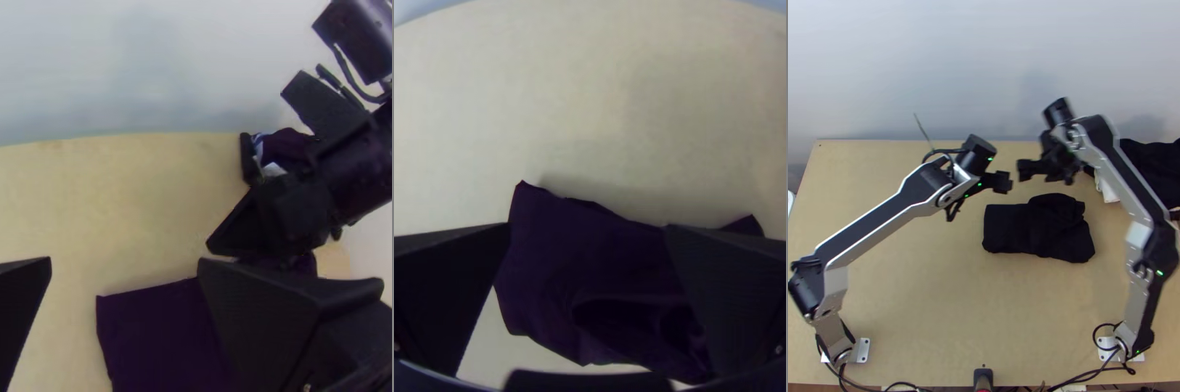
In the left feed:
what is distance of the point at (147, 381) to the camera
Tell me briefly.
Its depth is about 0.232 metres.
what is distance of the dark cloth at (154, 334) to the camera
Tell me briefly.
Its depth is about 0.266 metres.
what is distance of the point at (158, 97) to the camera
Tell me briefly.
Its depth is about 0.480 metres.
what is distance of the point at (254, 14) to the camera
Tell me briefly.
Its depth is about 0.401 metres.
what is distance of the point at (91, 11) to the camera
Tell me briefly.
Its depth is about 0.268 metres.
